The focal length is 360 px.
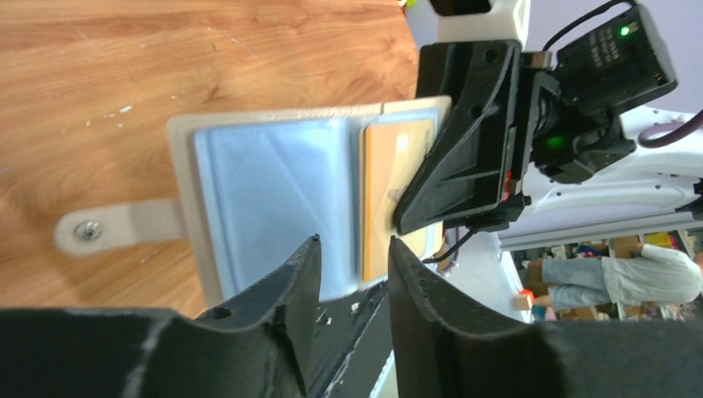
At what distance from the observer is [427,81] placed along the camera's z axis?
22.9 cm

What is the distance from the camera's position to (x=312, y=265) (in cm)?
12.1

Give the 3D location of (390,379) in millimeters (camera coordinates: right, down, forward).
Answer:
(38, 203, 409)

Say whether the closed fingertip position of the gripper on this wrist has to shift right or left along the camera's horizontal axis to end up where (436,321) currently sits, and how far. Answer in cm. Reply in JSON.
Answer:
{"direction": "right", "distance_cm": 1.7}

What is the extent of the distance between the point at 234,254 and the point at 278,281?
0.083 meters

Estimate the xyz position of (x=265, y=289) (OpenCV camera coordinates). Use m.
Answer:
(-0.023, 0.022, 0.090)

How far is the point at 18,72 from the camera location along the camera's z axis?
201 mm

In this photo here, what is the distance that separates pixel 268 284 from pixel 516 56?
18.8cm

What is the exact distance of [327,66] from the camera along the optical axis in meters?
0.444

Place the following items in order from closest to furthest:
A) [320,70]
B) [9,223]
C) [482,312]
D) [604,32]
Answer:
[482,312], [9,223], [604,32], [320,70]

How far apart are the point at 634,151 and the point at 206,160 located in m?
0.359

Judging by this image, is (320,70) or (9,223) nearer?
(9,223)

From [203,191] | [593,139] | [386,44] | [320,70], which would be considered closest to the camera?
[203,191]

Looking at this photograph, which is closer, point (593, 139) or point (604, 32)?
point (604, 32)

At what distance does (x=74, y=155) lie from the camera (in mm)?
213

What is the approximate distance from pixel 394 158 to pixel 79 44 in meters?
0.218

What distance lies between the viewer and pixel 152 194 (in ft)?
0.807

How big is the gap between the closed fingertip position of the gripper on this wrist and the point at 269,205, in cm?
4.6

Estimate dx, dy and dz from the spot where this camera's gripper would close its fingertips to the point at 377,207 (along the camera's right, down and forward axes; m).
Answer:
(0.012, -0.015, 0.038)

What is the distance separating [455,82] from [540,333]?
0.213 m

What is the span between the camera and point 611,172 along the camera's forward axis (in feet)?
1.365

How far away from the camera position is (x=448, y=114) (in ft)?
0.701

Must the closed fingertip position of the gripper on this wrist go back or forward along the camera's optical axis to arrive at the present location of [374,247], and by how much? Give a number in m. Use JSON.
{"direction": "forward", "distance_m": 0.044}

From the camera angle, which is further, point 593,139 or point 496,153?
point 593,139

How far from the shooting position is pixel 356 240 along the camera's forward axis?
187 mm

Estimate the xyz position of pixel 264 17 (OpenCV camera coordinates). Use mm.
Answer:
(-98, -192, 370)

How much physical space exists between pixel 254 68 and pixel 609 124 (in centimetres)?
31.3
